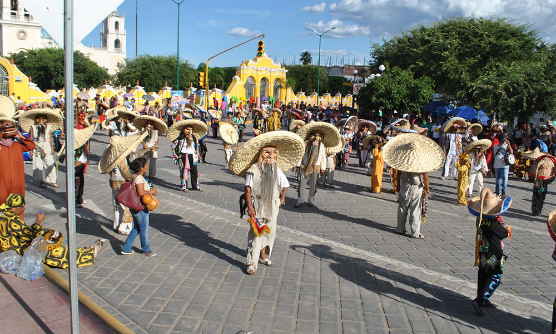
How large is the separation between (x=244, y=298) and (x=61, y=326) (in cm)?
201

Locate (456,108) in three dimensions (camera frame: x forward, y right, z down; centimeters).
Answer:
(2447, 959, -315)

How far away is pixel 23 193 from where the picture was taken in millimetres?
7805

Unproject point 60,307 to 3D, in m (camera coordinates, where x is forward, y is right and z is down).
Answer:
(5.20, -2.48, 1.60)

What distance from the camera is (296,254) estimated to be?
7.05 metres

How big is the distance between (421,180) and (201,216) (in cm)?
423

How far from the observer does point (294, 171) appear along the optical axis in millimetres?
13188

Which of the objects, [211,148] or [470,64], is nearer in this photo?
[211,148]

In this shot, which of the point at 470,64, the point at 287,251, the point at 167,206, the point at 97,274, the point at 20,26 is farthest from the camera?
the point at 20,26

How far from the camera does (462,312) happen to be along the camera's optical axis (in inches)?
207

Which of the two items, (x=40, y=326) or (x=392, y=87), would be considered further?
(x=392, y=87)

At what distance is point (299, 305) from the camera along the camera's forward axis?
5.34 m

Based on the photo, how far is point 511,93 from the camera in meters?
17.8

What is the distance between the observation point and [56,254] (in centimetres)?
633

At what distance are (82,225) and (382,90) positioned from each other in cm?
1587

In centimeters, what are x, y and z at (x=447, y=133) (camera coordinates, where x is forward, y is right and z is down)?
(1380, 514, -102)

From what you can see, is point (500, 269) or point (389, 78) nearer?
point (500, 269)

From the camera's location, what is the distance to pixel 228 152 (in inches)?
568

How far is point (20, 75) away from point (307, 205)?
37.5 m

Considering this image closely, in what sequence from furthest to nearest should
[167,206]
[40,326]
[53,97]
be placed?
[53,97]
[167,206]
[40,326]

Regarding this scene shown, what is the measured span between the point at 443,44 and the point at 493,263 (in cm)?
2326

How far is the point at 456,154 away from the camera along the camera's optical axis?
13.6 m

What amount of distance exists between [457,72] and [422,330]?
2282 centimetres
